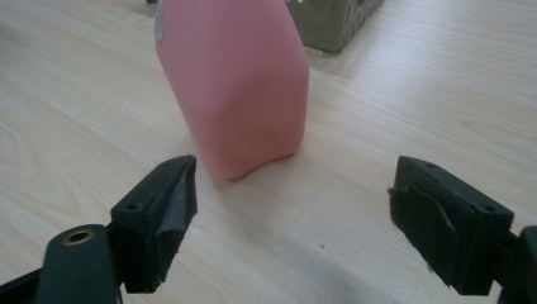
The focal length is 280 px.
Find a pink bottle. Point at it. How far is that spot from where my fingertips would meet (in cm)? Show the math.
Where the fingertips would meet: pixel (289, 168), depth ≈ 11.2 cm
Pink bottle: pixel (229, 48), depth ≈ 11.1 cm
Forward = object depth - fingertip depth = 11.1 - 11.2 = -0.1 cm
Right of the fingertips ≈ -2.4 cm
Down from the fingertips ≈ -4.8 cm
Total distance = sqrt(forward^2 + right^2 + down^2) = sqrt((-0.1)^2 + (-2.4)^2 + (-4.8)^2) = 5.4 cm
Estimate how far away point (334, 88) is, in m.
0.23
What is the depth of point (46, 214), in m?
0.17
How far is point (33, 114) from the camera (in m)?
0.22
